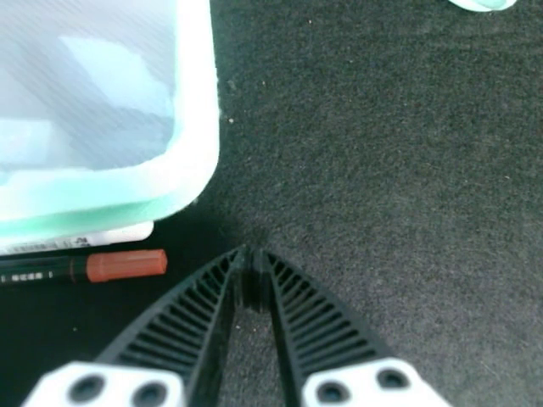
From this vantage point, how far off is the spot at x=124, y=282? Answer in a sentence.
The z-distance from the camera to the spot at x=124, y=282 is 162 mm.
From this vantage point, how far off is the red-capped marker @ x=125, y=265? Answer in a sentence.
The z-distance from the camera to the red-capped marker @ x=125, y=265 is 153 mm.
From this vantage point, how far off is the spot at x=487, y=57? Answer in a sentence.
The z-distance from the camera to the spot at x=487, y=57 is 186 mm.
